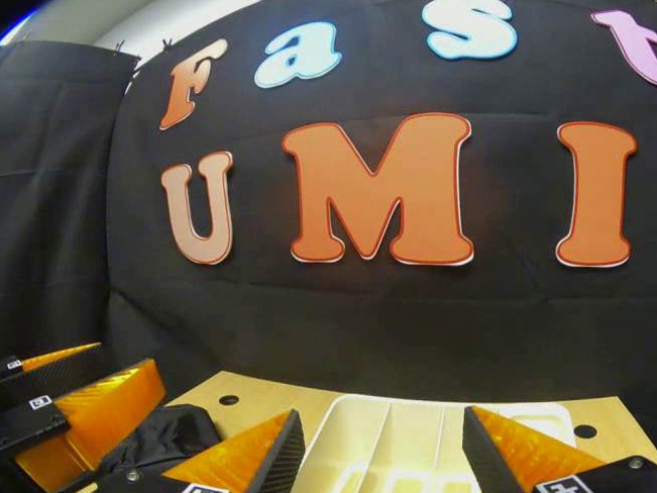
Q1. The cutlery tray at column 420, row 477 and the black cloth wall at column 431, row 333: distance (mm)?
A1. 316mm

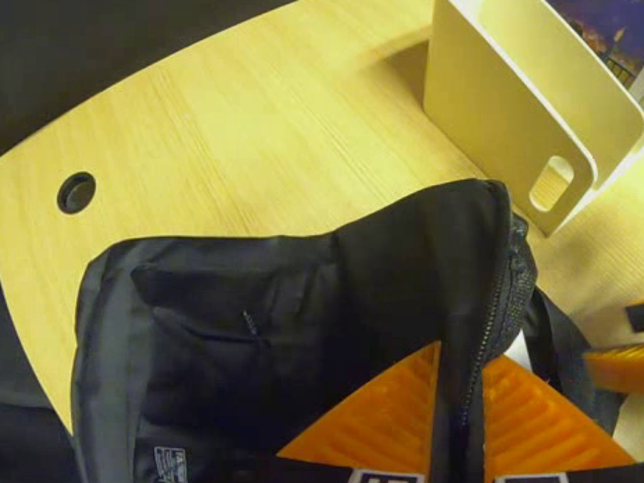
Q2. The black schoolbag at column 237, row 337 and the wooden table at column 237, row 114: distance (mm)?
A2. 297mm

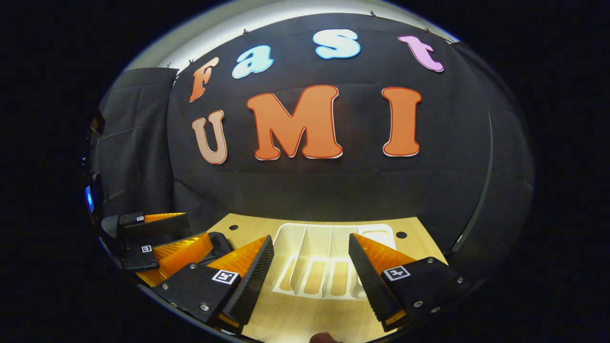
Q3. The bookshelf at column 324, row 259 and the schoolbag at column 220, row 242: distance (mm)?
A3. 425mm

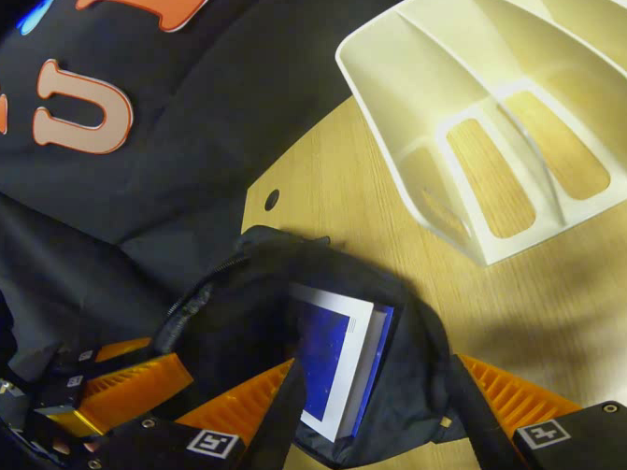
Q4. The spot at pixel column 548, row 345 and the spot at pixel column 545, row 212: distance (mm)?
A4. 125mm

